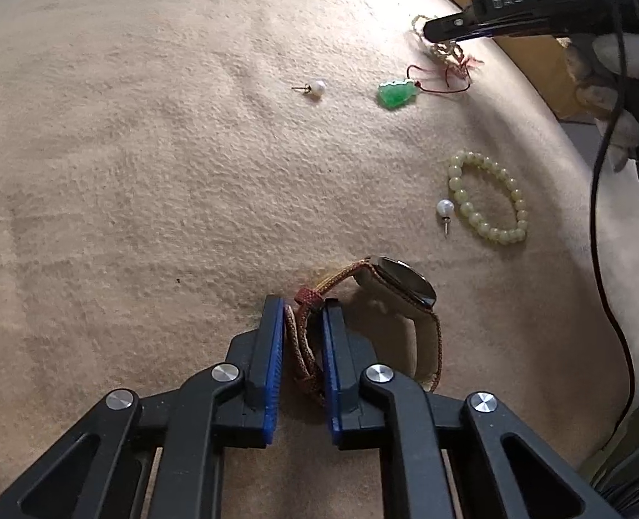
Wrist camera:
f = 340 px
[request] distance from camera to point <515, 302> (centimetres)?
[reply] 16.4 centimetres
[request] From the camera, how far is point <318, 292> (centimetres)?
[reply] 11.4 centimetres
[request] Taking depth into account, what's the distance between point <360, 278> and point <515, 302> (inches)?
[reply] 4.1 inches
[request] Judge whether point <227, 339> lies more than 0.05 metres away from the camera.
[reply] yep
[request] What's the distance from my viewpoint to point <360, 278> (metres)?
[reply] 0.123 metres
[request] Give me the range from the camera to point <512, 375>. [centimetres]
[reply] 14.8 centimetres
